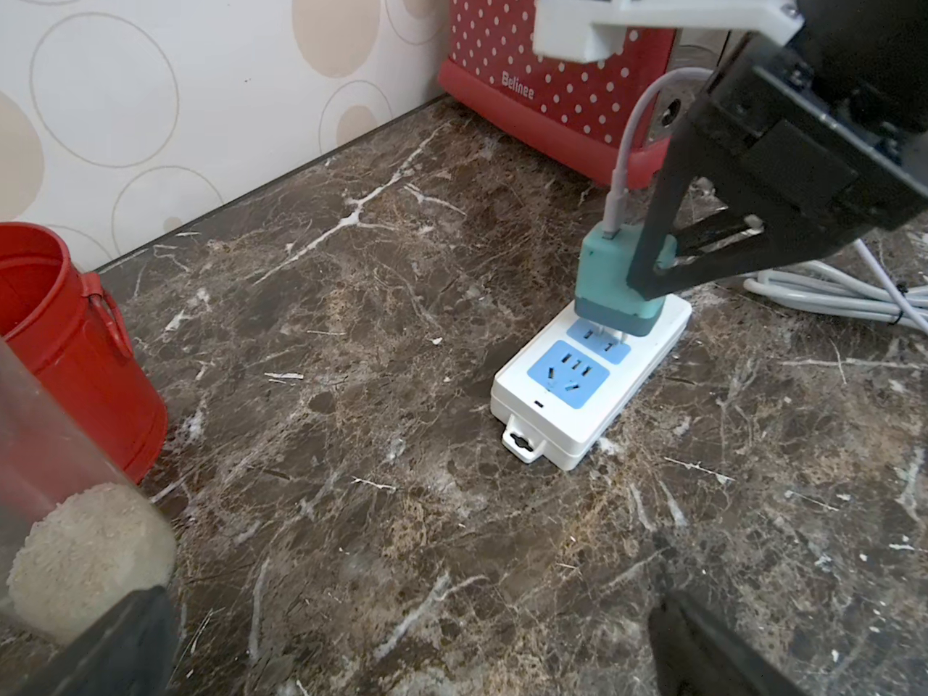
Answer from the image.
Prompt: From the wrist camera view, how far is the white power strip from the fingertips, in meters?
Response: Approx. 0.193 m.

